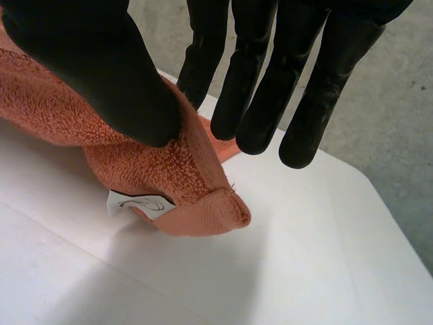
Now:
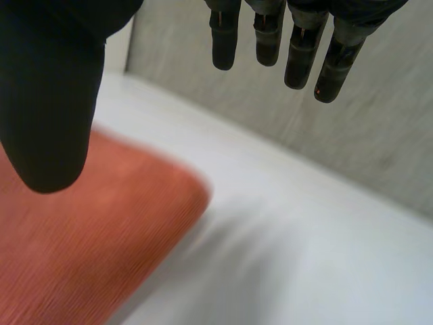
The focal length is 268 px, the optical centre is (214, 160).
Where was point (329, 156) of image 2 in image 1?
[170, 61]
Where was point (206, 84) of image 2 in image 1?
out of view
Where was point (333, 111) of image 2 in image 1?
[169, 18]
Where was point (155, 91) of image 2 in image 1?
out of view
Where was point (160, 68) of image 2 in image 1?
out of view
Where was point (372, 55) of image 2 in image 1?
out of view
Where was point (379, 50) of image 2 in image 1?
out of view
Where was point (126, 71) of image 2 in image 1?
out of view
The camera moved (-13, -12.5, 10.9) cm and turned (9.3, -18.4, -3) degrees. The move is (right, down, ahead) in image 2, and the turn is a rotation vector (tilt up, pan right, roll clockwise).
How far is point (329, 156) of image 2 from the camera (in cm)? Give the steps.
Match in image 1: (170, 61)
Lens distortion: small
Corrected for the turn = (170, 61) rotated by (-9.3, 18.4, 3) degrees = (261, 108)
Disparity in x = 261 - 329 = -68 px
Pixels from centre = 261 - 214 = 47 px
Depth = (focal length · move right - pixels from centre · move ahead) / disparity = (268 · (-13) - 47 · 10.9) / (-68) = (-3484 - 512.3) / (-68) = -3996.3 / (-68) = 58.8 cm
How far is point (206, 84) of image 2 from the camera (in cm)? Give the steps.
Match in image 1: out of view, so can't triangulate
Depth by eye ≈ 71.9 cm
